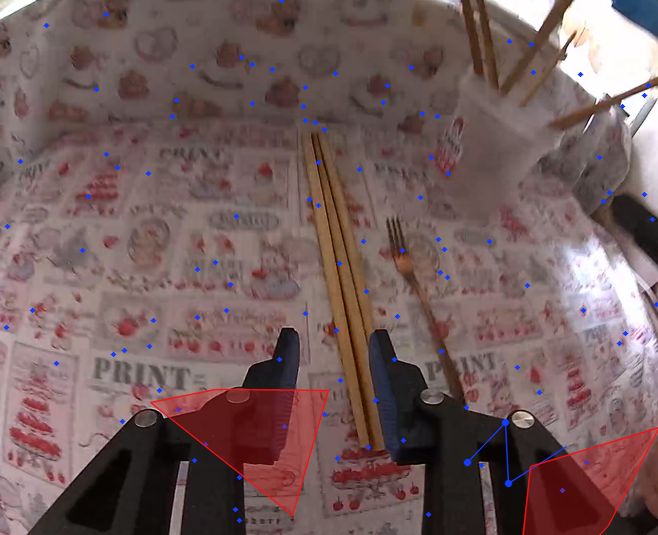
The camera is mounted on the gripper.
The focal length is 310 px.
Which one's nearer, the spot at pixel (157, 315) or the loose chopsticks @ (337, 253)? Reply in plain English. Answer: Comparing how far the spot at pixel (157, 315) and the loose chopsticks @ (337, 253) are from the camera, the nearer is the spot at pixel (157, 315).
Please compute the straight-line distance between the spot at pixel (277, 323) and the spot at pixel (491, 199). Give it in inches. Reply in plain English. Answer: A straight line from the spot at pixel (277, 323) to the spot at pixel (491, 199) would be 7.9 inches long.
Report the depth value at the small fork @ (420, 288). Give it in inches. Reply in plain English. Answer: Seen from the camera, the small fork @ (420, 288) lies at a depth of 7.3 inches.
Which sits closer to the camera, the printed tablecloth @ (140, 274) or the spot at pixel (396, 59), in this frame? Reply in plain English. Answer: Of the two, the printed tablecloth @ (140, 274) and the spot at pixel (396, 59), the one nearest the camera is the printed tablecloth @ (140, 274).
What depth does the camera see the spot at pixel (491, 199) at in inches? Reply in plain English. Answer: Relative to the camera, the spot at pixel (491, 199) sits at a depth of 9.1 inches.
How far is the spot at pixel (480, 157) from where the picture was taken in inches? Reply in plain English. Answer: Judging by eye, the spot at pixel (480, 157) is 7.9 inches from the camera.
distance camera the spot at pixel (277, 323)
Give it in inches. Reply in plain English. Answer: The distance from the camera to the spot at pixel (277, 323) comes out to 6.0 inches.
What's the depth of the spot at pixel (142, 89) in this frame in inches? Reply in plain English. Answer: The spot at pixel (142, 89) lies at roughly 7.4 inches from the camera.
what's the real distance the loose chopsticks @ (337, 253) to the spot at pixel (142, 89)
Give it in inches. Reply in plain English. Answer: Taking depth into account, the loose chopsticks @ (337, 253) and the spot at pixel (142, 89) are 8.3 inches apart.
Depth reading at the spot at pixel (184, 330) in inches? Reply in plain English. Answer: The z-distance from the camera to the spot at pixel (184, 330) is 5.5 inches.
